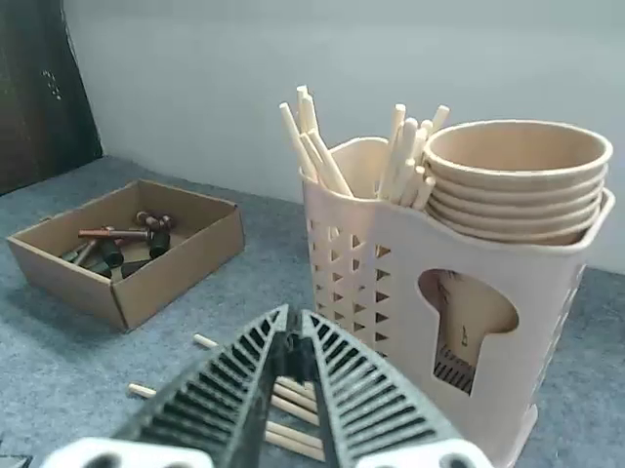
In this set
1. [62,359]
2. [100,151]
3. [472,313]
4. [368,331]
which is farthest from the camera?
[100,151]

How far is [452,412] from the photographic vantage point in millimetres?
250

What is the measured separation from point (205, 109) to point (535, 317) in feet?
1.617

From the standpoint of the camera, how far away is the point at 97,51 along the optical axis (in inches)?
24.27

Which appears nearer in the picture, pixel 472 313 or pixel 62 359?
pixel 472 313

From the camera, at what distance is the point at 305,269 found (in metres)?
0.434

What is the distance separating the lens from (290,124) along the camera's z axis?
227 mm

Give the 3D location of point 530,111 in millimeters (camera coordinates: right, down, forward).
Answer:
(180, -108, 386)

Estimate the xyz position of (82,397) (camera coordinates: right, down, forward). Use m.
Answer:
(-0.168, 0.114, 0.307)

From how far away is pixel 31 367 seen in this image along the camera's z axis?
0.333m

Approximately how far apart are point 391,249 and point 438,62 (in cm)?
25.5

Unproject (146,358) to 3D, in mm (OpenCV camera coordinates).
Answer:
(-135, 95, 338)

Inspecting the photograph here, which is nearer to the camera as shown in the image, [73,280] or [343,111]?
[73,280]

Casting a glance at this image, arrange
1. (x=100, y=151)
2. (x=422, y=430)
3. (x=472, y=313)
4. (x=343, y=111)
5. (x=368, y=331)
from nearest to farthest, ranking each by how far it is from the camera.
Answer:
(x=422, y=430) < (x=472, y=313) < (x=368, y=331) < (x=343, y=111) < (x=100, y=151)

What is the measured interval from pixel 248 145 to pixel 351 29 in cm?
20.1

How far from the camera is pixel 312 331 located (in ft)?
0.372

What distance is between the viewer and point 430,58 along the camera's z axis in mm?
406

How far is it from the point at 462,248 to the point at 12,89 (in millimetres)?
651

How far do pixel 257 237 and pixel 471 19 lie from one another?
29.6 centimetres

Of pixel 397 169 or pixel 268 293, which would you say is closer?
pixel 397 169

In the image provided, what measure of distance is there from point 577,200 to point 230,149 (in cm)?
47.8

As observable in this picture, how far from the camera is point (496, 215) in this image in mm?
175

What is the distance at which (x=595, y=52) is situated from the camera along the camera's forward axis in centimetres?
34.3
